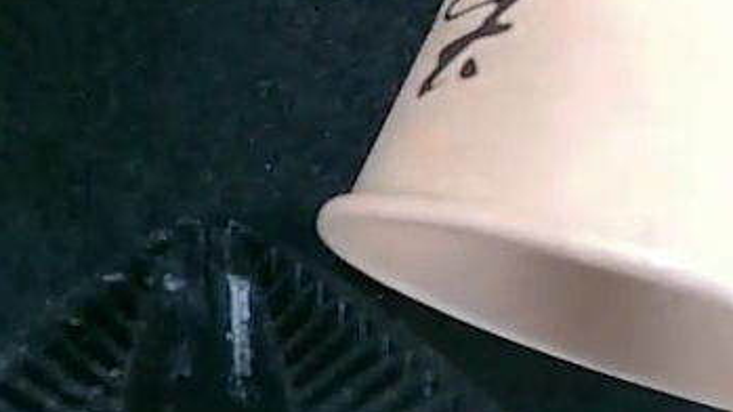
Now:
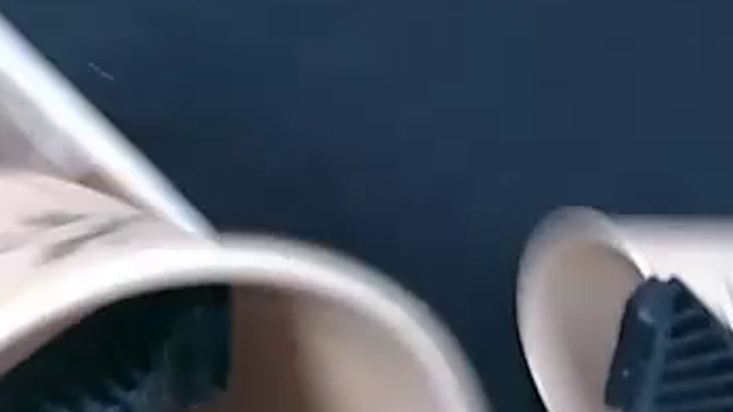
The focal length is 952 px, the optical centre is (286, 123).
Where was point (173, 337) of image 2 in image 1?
on the gripper
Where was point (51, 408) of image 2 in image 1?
on the gripper
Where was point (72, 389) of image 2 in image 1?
on the gripper
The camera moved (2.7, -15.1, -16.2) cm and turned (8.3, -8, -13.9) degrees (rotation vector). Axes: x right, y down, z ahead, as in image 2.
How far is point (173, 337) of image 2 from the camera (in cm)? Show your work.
Match in image 1: it moves with the camera, so can't triangulate
Depth by eye ≈ 11.1 cm
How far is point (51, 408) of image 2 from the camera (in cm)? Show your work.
Match in image 1: it moves with the camera, so can't triangulate
Depth by eye ≈ 9.7 cm
